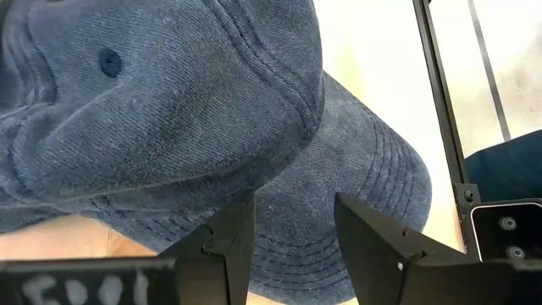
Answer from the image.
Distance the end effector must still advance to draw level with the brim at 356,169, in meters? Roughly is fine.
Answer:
About 0.02 meters.
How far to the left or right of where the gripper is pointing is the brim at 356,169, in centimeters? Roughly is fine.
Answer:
Best guess: 3 centimeters right.
